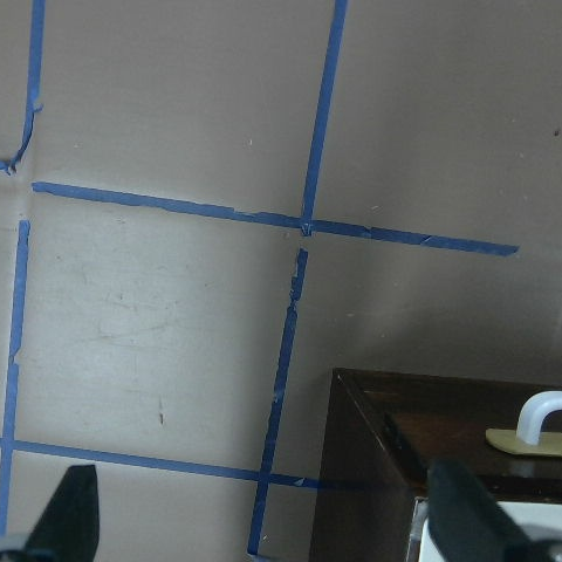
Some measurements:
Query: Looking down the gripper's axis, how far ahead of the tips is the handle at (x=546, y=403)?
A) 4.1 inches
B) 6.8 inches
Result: B) 6.8 inches
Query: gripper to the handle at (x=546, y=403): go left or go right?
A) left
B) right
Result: B) right
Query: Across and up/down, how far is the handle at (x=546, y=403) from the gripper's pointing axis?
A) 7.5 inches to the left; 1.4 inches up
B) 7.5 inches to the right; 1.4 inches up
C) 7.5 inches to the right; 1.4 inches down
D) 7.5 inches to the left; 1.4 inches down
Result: C) 7.5 inches to the right; 1.4 inches down
